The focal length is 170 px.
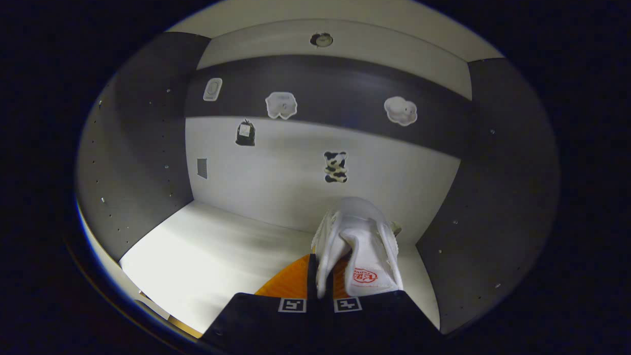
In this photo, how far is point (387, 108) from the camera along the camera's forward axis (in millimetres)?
186

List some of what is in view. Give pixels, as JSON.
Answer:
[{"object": "white shoe", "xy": [360, 237]}]

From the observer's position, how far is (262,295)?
0.223ft

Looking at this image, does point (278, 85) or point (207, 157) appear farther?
point (207, 157)

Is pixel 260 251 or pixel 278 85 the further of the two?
pixel 260 251

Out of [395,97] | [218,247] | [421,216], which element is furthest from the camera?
[421,216]

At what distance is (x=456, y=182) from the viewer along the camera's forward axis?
0.632 feet

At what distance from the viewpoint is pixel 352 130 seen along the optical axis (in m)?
0.206

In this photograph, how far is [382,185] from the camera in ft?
0.753

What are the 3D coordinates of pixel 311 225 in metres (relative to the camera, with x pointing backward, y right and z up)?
(-0.278, -0.007, -0.097)

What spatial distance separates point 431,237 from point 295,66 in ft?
1.274

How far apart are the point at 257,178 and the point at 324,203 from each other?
0.388 ft

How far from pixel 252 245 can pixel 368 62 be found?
362 millimetres

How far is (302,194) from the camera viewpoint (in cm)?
25.5

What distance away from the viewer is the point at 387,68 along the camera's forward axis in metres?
0.160

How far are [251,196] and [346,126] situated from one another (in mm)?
203

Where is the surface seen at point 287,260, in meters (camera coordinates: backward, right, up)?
(-0.218, -0.044, -0.144)

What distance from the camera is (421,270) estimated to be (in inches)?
7.80
